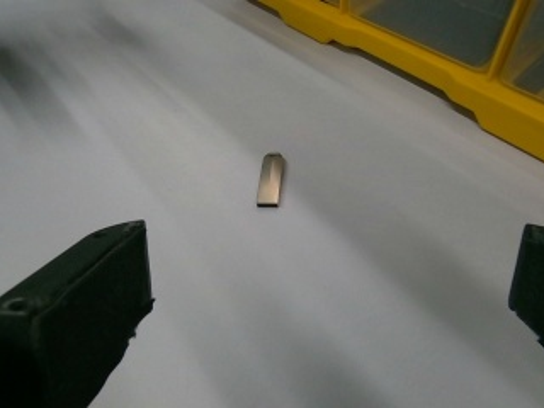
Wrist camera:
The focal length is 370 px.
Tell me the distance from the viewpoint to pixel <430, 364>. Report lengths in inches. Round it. Approximately 6 inches.
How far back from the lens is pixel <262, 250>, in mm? Approximately 189 millimetres.
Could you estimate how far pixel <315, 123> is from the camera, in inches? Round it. Approximately 10 inches.
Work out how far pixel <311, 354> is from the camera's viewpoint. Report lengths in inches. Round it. Approximately 6 inches.
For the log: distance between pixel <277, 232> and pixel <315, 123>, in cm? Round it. Approximately 9 centimetres.
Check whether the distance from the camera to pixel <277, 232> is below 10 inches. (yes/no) Yes.
